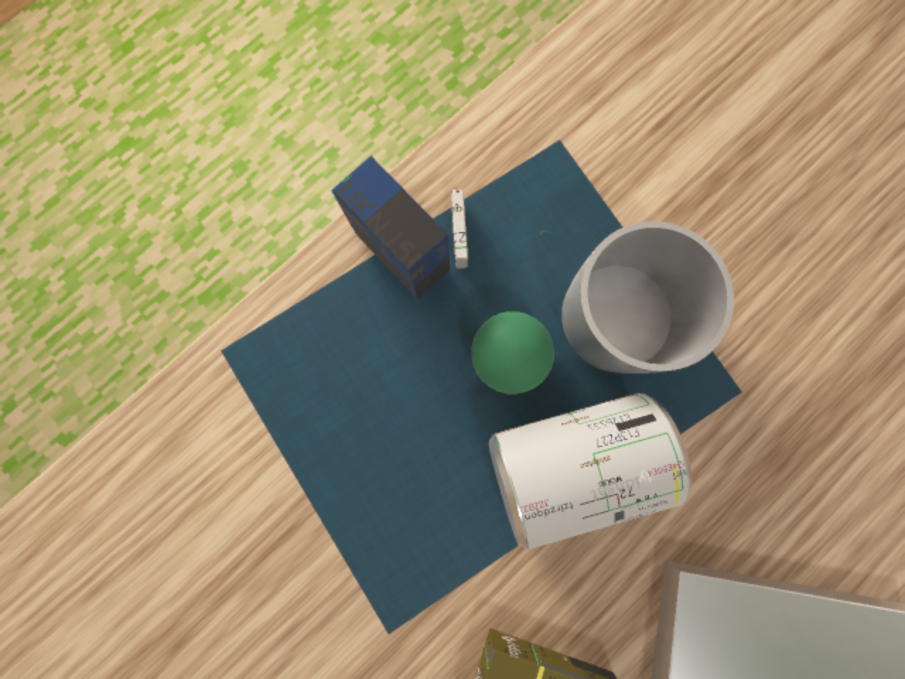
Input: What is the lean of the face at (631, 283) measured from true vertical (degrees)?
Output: 90 degrees
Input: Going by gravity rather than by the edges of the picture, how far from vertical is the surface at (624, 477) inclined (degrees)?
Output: 83 degrees
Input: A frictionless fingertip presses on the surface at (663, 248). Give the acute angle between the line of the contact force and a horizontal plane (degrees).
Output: 2 degrees
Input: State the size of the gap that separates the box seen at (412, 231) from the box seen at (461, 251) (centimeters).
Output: 0.5 cm
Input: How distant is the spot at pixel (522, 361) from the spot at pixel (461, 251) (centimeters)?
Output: 9.5 cm
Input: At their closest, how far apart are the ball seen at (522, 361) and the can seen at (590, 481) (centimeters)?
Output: 2.1 cm
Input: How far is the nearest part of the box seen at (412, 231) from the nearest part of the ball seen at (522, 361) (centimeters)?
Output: 5.0 cm
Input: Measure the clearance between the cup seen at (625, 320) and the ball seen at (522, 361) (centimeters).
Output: 1.5 cm
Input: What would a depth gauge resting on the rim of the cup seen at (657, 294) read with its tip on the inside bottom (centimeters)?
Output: 7.2 cm
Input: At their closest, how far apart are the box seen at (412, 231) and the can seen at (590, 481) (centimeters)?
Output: 11.2 cm
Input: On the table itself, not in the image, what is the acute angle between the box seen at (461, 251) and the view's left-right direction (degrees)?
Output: 86 degrees
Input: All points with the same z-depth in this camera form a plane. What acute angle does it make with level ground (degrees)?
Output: 8 degrees
